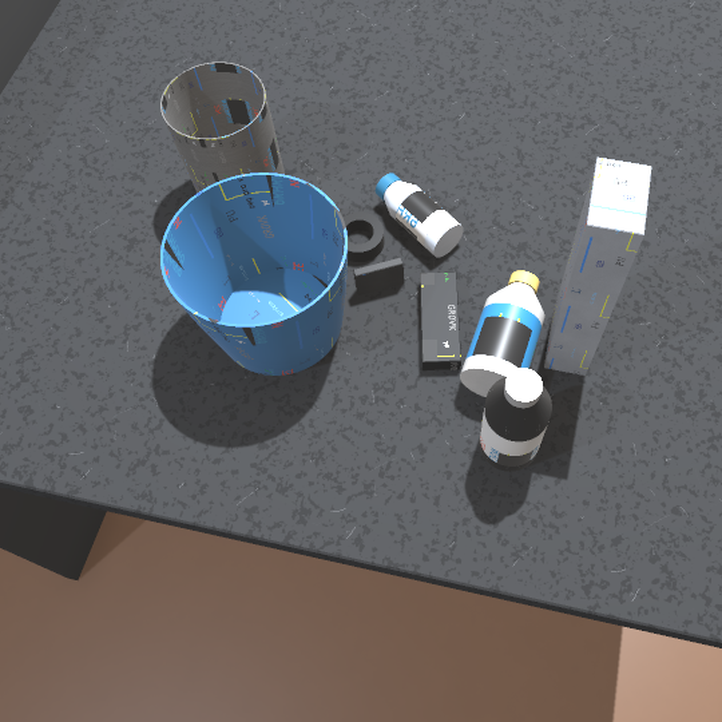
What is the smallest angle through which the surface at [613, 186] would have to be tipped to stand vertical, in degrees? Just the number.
90
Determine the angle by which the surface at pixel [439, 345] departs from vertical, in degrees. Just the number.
90
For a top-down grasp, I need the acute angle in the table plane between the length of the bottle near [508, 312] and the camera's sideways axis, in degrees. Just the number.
69
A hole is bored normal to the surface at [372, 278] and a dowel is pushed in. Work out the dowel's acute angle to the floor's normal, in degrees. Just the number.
89
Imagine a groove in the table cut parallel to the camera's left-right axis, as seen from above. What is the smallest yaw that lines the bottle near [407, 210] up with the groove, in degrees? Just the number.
50
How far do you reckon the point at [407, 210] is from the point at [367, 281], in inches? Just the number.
4
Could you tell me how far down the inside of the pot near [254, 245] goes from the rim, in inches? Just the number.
5
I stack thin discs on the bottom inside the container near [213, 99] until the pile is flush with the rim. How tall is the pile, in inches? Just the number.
5
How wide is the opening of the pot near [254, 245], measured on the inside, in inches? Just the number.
6
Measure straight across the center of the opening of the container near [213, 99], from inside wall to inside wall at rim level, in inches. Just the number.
4
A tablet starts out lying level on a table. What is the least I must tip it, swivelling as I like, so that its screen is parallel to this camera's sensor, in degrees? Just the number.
27
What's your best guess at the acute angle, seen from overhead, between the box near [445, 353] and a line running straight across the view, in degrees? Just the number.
89
